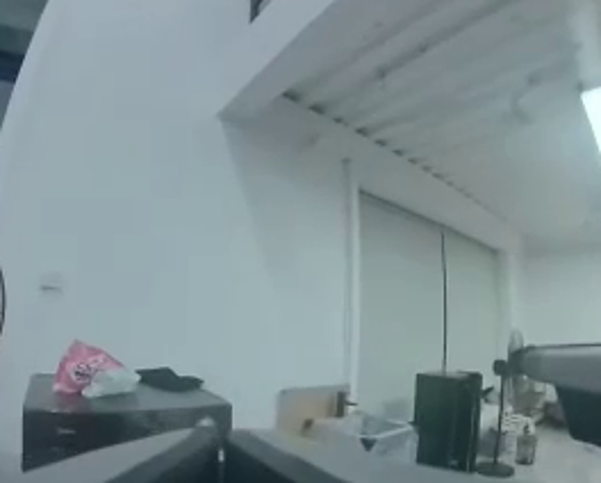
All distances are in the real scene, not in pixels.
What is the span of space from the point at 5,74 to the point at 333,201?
244.6cm

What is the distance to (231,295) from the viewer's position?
1.91 metres

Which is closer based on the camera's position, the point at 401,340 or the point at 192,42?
the point at 192,42

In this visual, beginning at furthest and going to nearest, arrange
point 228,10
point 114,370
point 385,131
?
point 385,131
point 228,10
point 114,370

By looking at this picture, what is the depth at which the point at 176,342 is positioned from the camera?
5.395ft

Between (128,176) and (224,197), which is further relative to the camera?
(224,197)

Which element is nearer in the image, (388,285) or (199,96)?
(199,96)

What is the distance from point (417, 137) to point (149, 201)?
2.29 metres

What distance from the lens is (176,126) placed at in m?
1.87

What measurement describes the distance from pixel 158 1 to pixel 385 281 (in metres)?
2.92

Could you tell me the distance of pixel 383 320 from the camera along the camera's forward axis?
3092 mm

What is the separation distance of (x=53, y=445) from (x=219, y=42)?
2.51 metres

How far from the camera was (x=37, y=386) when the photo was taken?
80.9cm

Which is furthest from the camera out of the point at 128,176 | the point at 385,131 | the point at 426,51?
the point at 385,131

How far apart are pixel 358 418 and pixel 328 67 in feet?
7.66

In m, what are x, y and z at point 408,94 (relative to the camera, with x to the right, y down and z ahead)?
(0.780, -1.025, 2.362)

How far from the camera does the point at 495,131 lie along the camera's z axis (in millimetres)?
2733

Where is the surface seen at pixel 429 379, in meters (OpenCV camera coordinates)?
(1.100, 1.121, 2.744)

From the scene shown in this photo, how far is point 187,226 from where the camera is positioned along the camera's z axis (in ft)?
5.93

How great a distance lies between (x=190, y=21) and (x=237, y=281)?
1811mm

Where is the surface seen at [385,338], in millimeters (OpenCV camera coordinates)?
(788, 862, 3075)

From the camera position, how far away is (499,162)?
128.63 inches

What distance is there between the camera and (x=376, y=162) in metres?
3.04
